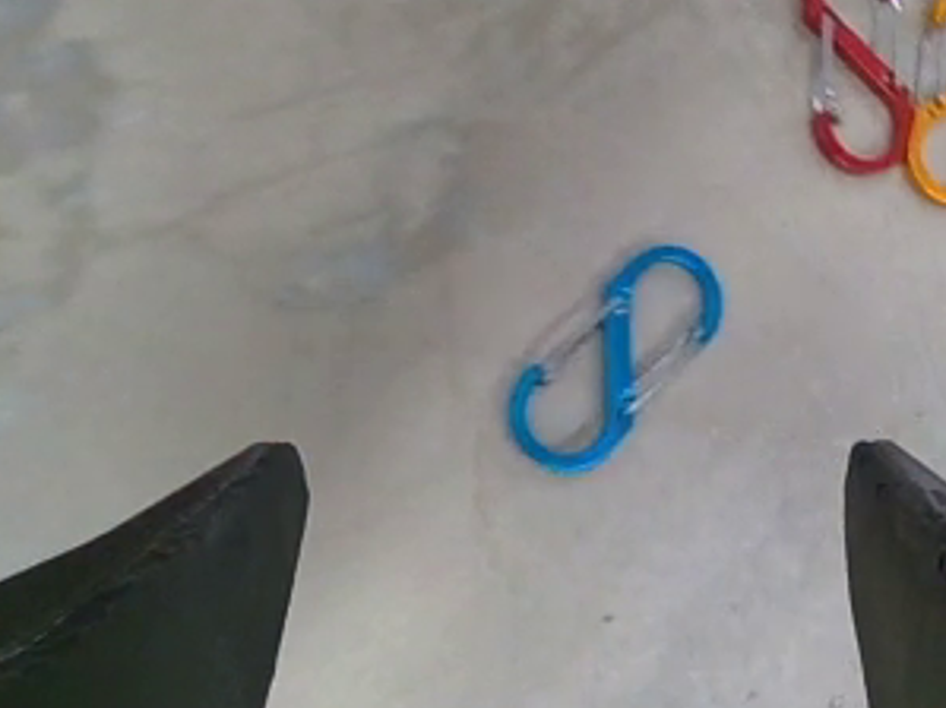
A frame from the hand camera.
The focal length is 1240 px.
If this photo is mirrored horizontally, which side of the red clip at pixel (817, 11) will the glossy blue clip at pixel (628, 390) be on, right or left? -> right
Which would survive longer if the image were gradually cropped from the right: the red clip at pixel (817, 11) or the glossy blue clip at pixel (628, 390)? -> the glossy blue clip
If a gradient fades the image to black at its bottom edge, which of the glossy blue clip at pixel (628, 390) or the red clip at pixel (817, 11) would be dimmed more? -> the glossy blue clip
